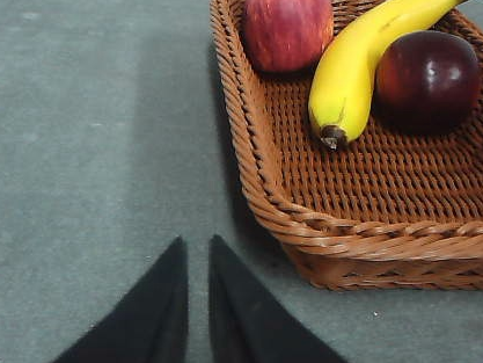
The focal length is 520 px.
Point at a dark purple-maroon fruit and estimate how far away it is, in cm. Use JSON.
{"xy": [430, 79], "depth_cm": 31.9}
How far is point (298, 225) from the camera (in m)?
0.21
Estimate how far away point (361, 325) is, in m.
0.24
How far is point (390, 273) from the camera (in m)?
0.24
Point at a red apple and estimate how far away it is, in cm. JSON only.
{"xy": [288, 22], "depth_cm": 36.4}
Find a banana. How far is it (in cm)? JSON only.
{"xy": [364, 56], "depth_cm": 35.4}
